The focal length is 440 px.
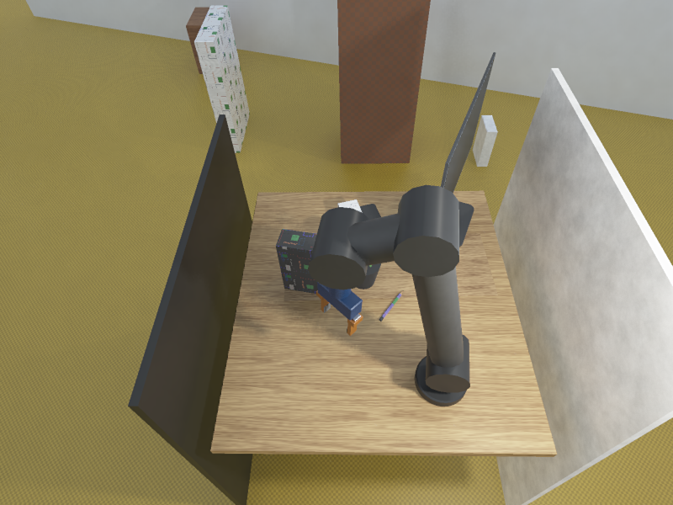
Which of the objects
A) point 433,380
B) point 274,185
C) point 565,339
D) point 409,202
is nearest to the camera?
point 409,202

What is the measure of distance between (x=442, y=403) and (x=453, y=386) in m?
0.091

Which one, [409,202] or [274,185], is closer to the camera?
[409,202]

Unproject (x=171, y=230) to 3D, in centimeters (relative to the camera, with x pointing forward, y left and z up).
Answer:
(269.6, 100.6, 13.6)

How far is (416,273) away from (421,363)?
54.0 cm

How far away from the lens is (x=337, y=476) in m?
1.812

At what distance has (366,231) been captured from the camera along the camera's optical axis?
789 millimetres

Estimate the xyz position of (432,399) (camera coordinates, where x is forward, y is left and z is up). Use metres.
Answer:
(1.169, -0.254, -0.388)

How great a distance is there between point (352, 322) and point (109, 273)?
2012mm

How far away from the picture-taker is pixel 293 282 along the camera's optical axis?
1.399 meters

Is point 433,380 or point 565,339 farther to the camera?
point 565,339

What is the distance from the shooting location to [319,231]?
847mm

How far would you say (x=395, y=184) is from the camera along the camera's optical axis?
2.899m

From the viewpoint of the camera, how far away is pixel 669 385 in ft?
2.764

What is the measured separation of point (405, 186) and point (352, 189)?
346 mm

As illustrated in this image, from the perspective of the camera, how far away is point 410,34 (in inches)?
92.45

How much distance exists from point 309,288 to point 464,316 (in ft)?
1.608

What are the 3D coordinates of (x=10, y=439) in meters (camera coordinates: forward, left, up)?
(1.939, 1.427, -0.819)

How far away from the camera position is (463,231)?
1.564m

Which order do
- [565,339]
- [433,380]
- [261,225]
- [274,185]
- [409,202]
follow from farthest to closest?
[274,185], [261,225], [565,339], [433,380], [409,202]

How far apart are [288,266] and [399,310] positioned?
36.8cm

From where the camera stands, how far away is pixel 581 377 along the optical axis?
3.809ft

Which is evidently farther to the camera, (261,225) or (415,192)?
(261,225)
